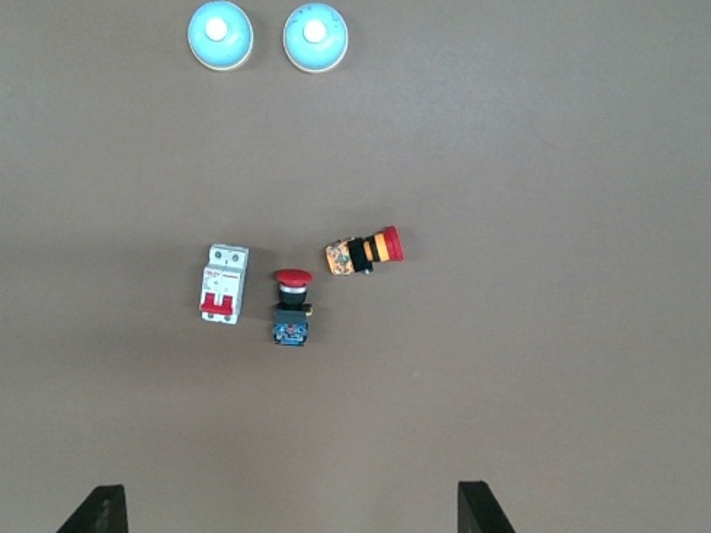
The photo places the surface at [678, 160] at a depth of 60 cm.
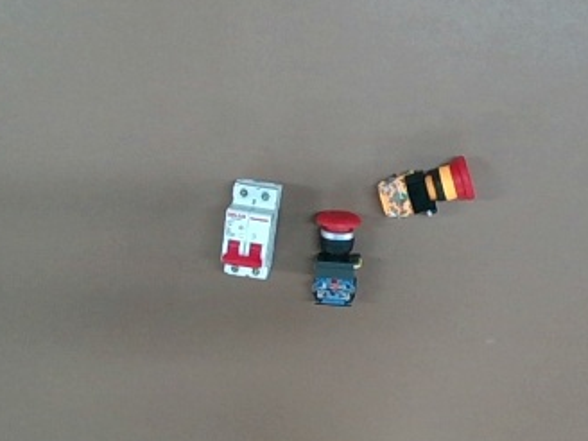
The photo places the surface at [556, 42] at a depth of 55 cm.
